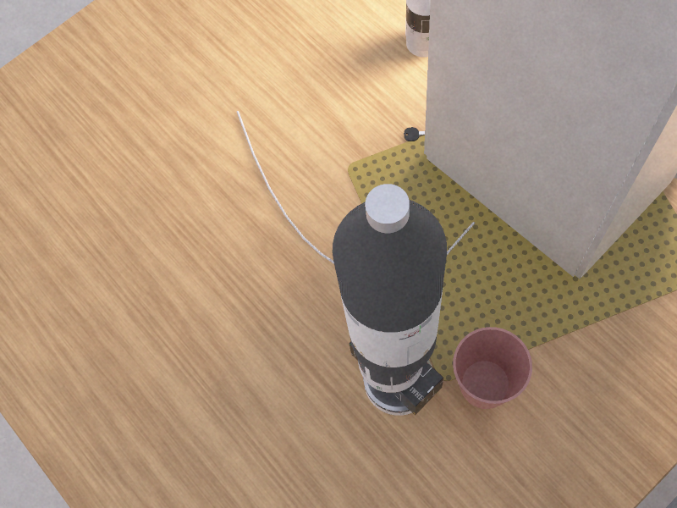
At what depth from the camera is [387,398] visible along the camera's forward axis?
98.6 centimetres

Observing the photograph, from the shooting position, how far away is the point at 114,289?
3.624 feet

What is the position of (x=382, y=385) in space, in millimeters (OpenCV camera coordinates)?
(49, 144, 905)

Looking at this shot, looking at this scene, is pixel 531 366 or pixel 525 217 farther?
pixel 525 217

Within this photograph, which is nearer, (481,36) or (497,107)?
(481,36)

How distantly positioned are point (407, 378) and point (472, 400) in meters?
0.105

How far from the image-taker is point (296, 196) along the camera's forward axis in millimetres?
1137

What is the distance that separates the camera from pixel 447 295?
1.063 metres

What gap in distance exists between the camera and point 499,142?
948 mm

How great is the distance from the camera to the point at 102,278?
1.111m

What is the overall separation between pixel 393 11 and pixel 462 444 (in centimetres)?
64.7

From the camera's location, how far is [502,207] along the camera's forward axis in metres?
1.069

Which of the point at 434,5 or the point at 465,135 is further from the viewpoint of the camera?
the point at 465,135

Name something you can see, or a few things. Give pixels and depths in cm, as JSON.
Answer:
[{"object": "cup", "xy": [492, 367], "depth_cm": 101.9}]

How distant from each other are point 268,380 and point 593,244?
0.429 metres

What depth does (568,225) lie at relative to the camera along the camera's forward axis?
0.968 metres

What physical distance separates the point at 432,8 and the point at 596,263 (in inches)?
16.24

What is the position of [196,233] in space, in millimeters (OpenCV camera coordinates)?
(-193, -28, 1127)
